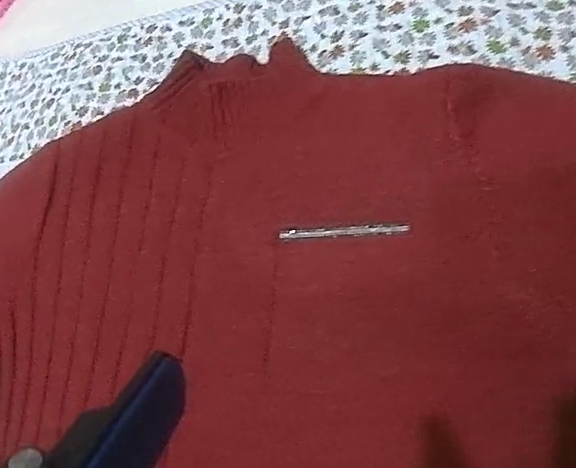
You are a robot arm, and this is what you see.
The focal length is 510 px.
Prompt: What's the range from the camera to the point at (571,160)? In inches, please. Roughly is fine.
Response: ~10 in

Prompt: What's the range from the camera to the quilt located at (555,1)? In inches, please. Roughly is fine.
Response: ~11 in

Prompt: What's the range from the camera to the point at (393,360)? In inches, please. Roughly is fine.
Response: ~10 in

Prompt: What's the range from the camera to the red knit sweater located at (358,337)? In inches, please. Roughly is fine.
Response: ~11 in

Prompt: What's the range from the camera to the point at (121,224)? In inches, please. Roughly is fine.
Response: ~14 in

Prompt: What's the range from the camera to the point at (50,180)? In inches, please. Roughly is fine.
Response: ~16 in

